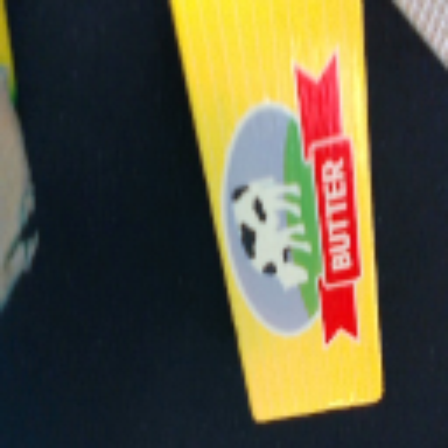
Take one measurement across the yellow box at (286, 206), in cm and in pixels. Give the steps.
Real size ≈ 3.3 cm
Opposite edges: (215, 210), (369, 202)
Size in the image = √((369 - 215)² + (210 - 202)²) = 154 px
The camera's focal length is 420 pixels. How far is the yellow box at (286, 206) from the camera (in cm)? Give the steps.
Distance = focal length · real size / size in the image = 420 · 3.3 / 154 = 9.0 cm
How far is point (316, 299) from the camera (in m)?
0.101
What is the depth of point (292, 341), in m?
0.106
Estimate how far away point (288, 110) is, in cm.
8.5
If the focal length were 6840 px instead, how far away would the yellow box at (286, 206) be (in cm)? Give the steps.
Distance = focal length · real size / size in the image = 6840 · 3.3 / 154 = 146.6 cm
